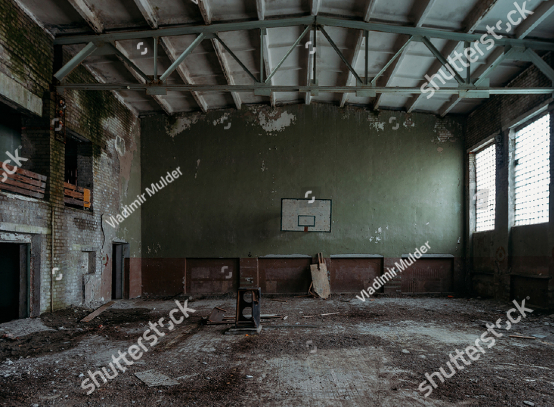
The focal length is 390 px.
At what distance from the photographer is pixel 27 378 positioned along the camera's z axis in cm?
432

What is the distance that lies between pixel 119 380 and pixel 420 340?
160 inches

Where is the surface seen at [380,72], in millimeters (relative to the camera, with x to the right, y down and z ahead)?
(2155, -2687, 7952)

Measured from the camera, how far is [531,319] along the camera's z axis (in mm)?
7017

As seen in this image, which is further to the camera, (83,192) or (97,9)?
(83,192)

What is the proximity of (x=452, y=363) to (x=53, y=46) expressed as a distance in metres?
9.13

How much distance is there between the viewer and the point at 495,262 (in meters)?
10.1

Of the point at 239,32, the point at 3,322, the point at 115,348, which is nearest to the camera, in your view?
the point at 115,348

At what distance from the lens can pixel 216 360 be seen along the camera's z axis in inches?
188

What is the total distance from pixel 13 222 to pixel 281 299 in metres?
6.55

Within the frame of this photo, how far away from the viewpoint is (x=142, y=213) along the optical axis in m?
12.4

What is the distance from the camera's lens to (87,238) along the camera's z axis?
9408 millimetres

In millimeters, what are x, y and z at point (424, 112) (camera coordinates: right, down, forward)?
(4748, -2919, 12204)

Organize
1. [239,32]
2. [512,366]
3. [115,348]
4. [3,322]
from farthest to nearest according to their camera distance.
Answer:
1. [239,32]
2. [3,322]
3. [115,348]
4. [512,366]

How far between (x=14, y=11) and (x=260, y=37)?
4.27m

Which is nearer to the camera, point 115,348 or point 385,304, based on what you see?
point 115,348

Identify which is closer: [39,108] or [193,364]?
[193,364]

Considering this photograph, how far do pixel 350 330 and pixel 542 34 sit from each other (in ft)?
23.5

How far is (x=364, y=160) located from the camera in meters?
12.1

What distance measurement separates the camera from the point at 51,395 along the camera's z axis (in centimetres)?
375

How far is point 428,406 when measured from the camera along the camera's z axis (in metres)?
3.18

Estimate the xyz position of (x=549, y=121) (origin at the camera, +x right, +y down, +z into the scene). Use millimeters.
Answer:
(5944, -1794, 8075)

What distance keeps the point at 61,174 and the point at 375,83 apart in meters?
7.31
